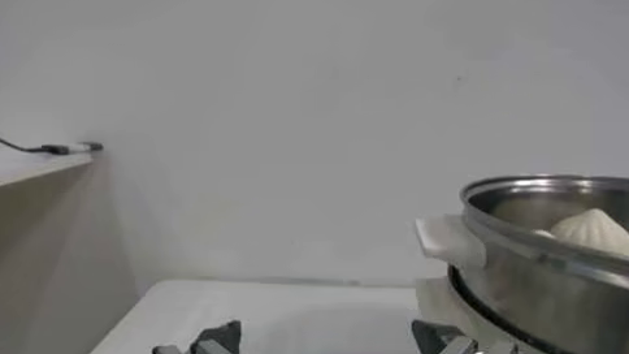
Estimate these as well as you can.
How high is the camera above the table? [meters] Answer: 0.312 meters.
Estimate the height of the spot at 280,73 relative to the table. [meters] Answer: 0.328 meters.
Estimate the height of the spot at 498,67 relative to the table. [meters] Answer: 0.340 meters.
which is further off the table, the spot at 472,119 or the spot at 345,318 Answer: The spot at 472,119.
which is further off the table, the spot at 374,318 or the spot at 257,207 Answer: The spot at 257,207.
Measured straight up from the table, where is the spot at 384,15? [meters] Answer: 0.405 meters.
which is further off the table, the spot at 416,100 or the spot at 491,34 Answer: The spot at 491,34.
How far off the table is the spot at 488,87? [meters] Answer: 0.314 meters.
